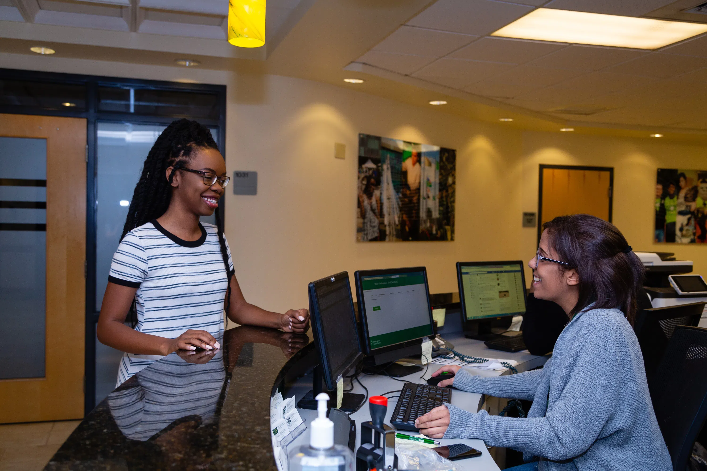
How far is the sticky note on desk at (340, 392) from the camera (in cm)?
170.6
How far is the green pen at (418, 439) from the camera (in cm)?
157.2
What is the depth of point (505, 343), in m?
2.924
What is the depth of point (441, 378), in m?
2.160
